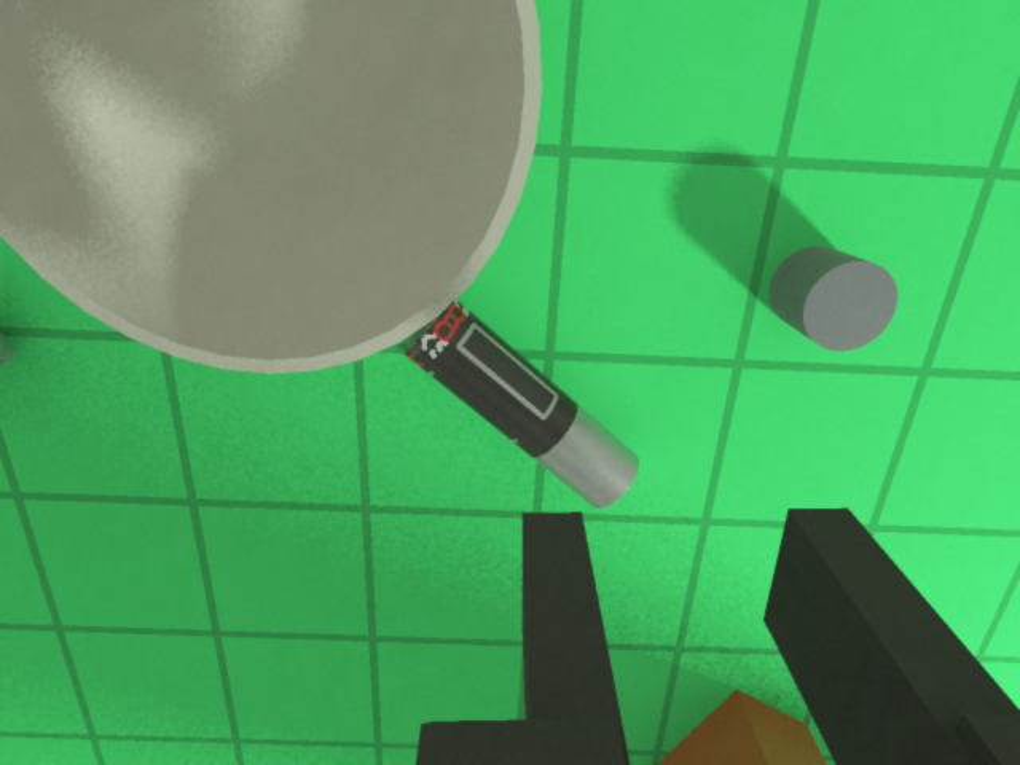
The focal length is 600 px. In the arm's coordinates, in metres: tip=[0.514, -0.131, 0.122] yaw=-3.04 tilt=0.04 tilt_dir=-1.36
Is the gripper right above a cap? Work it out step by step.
Cap: pixel (834, 297)
Spot straight below the gripper: (611, 400)
Offset right in the image: about 0.044 m
Offset up in the image: about 0.033 m
Image right, in the arm's axes = (cos(yaw), sin(yaw)) = (cos(-3.04), sin(-3.04)) = (-0.995, -0.101)
Image up, in the arm's axes = (-sin(yaw), cos(yaw)) = (0.101, -0.995)
Move = offset right * image right + offset up * image up = 0.044 * (-0.995, -0.101) + 0.033 * (0.101, -0.995) = (-0.040, -0.037) m
Target = tip + move = (0.514, -0.131) + (-0.040, -0.037) = (0.474, -0.168) m
Length of the move = sqrt((-0.040)^2 + (-0.037)^2) = 0.054 m
Lined up (within 0.02 m)? 0.054 >= 0.02, so no
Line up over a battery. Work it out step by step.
Battery: pixel (523, 405)
Spot straight below the gripper: (611, 400)
Offset right in the image: about -0.024 m
Offset up in the image: about 0.007 m
Image right, in the arm's axes = (cos(yaw), sin(yaw)) = (cos(-3.04), sin(-3.04)) = (-0.995, -0.101)
Image up, in the arm's axes = (-sin(yaw), cos(yaw)) = (0.101, -0.995)
Move = offset right * image right + offset up * image up = -0.024 * (-0.995, -0.101) + 0.007 * (0.101, -0.995) = (0.025, -0.005) m
Target = tip + move = (0.514, -0.131) + (0.025, -0.005) = (0.539, -0.136) m
Length of the move = sqrt(0.025^2 + (-0.005)^2) = 0.025 m
Lined up to begin with (within 0.02 m)? 0.025 >= 0.02, so no
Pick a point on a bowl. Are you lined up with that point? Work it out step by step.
Bowl: pixel (265, 164)
Spot straight below the gripper: (611, 400)
Offset right in the image: about -0.082 m
Offset up in the image: about 0.061 m
Image right, in the arm's axes = (cos(yaw), sin(yaw)) = (cos(-3.04), sin(-3.04)) = (-0.995, -0.101)
Image up, in the arm's axes = (-sin(yaw), cos(yaw)) = (0.101, -0.995)
Move = offset right * image right + offset up * image up = -0.082 * (-0.995, -0.101) + 0.061 * (0.101, -0.995) = (0.088, -0.052) m
Target = tip + move = (0.514, -0.131) + (0.088, -0.052) = (0.602, -0.183) m
Length of the move = sqrt(0.088^2 + (-0.052)^2) = 0.102 m
Lined up (within 0.02 m)? 0.102 >= 0.02, so no
